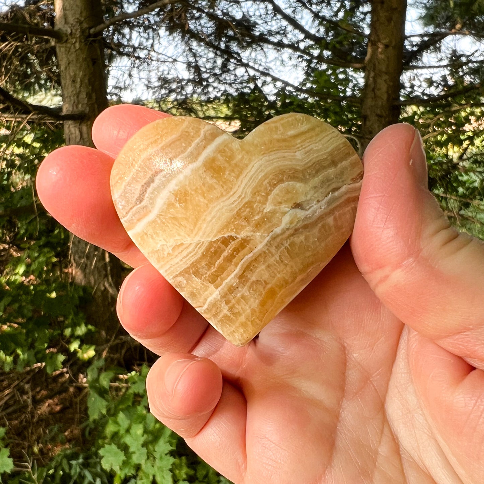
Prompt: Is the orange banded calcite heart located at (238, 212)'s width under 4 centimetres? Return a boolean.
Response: false

